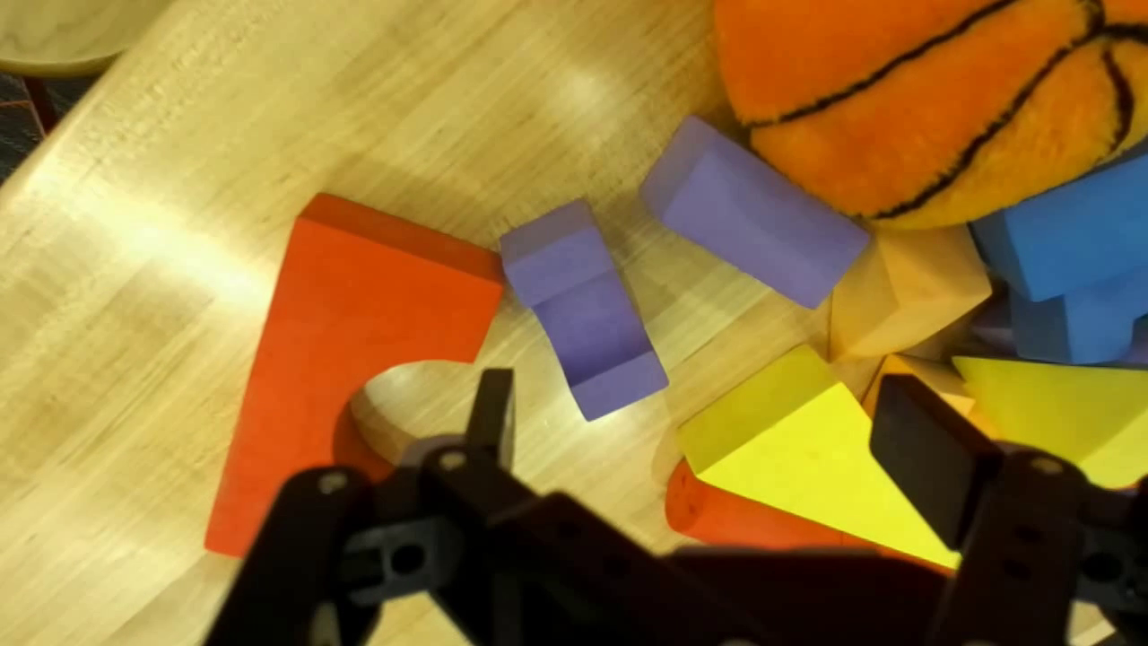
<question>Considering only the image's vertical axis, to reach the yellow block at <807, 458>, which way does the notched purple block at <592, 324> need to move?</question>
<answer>down</answer>
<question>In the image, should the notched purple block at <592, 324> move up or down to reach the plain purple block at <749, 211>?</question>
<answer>up</answer>
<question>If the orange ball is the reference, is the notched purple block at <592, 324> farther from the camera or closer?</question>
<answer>farther</answer>
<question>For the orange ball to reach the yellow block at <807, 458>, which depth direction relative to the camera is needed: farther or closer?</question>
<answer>farther</answer>
